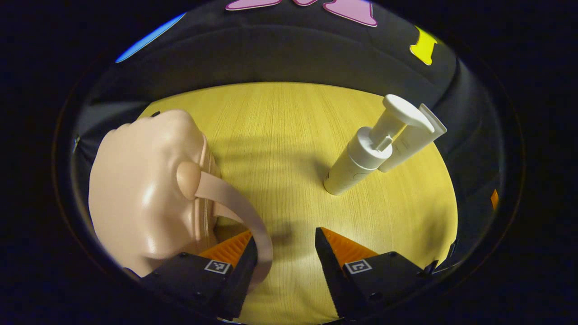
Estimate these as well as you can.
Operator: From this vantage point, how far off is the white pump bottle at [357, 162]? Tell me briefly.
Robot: Around 12.7cm.
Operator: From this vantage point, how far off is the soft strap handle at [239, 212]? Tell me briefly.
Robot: Around 10.6cm.
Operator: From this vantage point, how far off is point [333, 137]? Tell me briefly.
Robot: Around 28.1cm.
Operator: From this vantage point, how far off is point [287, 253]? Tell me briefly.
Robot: Around 16.8cm.
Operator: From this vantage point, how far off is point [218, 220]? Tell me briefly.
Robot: Around 17.9cm.
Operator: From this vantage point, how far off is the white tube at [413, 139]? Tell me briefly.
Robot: Around 15.8cm.
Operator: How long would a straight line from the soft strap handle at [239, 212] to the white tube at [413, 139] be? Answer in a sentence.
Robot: They're about 24.6cm apart.
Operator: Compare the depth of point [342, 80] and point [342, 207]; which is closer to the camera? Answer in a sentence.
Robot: I'd say point [342, 207].
